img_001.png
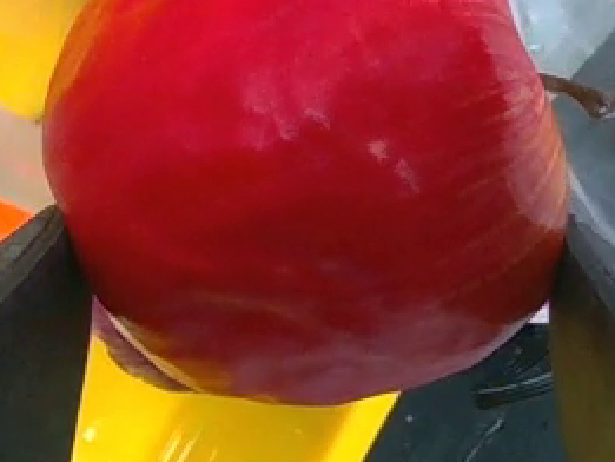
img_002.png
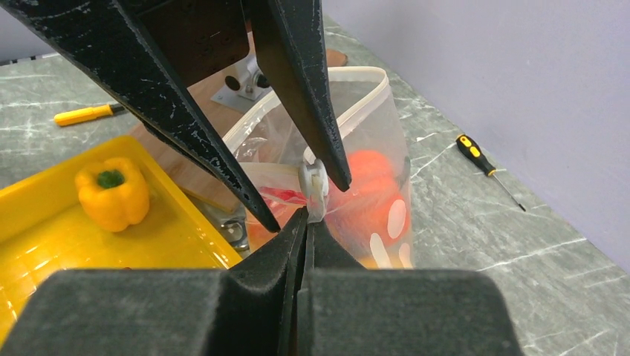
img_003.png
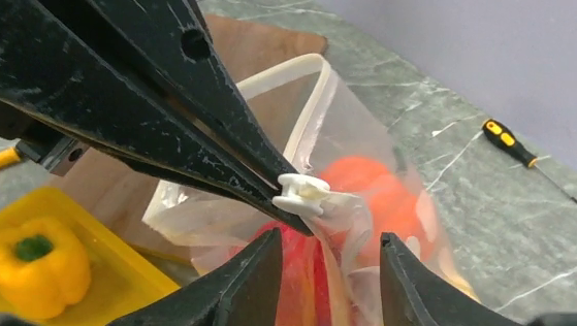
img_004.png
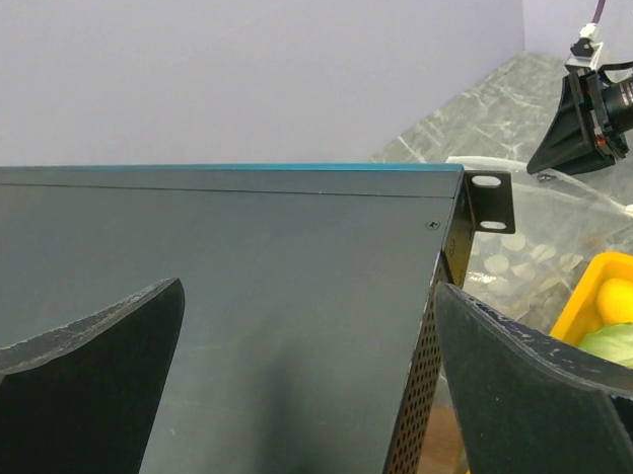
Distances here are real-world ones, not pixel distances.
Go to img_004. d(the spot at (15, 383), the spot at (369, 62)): 71.7cm
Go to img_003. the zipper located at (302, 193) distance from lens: 14.6cm
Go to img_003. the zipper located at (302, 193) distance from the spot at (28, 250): 34.3cm
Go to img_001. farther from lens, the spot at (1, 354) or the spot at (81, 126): the spot at (81, 126)
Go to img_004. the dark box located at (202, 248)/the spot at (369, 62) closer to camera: the dark box located at (202, 248)
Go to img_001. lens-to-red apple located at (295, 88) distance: 11.4cm
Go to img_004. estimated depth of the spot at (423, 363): 15.7cm
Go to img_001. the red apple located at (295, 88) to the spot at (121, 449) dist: 21.5cm
